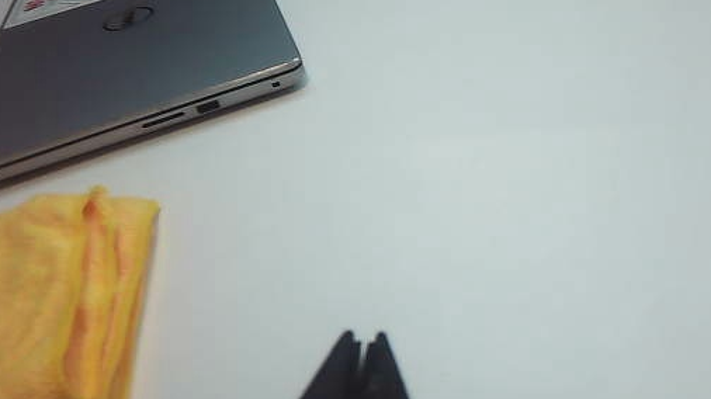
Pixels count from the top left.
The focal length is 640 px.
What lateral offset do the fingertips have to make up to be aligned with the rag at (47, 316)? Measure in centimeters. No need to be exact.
left by 15 centimetres
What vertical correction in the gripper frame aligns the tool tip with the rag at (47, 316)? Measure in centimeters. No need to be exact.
down by 13 centimetres
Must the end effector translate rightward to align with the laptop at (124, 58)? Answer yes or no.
no
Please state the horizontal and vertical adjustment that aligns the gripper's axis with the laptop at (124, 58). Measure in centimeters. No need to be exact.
left by 22 centimetres / down by 13 centimetres
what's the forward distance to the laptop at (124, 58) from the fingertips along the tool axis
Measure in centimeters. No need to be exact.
around 35 centimetres
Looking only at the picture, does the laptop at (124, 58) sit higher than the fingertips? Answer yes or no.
yes
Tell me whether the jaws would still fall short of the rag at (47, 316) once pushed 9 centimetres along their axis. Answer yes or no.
yes
